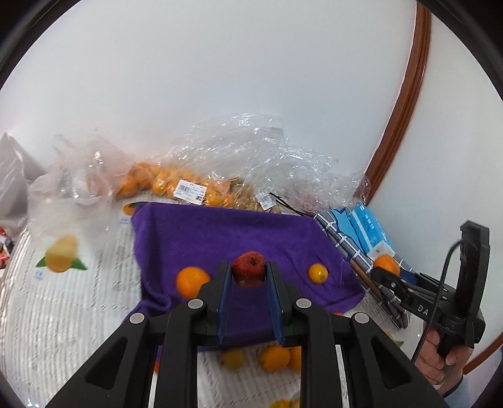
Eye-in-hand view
To end up at the orange at (191, 278), does the small red apple-like fruit at (248, 266) have to move farther from the camera or closer to it?
[A] farther
[B] closer
Answer:
A
Is the small red apple-like fruit at (248, 266) wider than a width of 40 millimeters?
[A] Yes
[B] No
Answer:
B
If the robot picked up the small red apple-like fruit at (248, 266) and set it down at the purple towel at (177, 237), would the object move farther from the camera or closer to the camera?
[A] closer
[B] farther
Answer:
B
